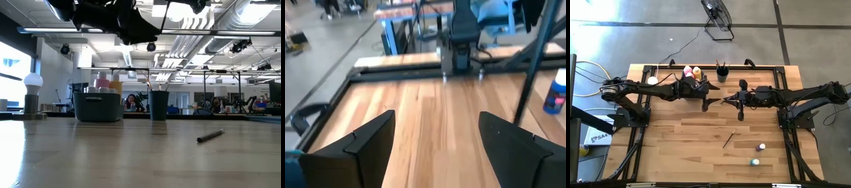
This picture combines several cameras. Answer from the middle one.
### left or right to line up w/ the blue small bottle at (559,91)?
Should be right.

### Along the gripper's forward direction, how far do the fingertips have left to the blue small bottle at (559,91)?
Something like 9.2 inches.

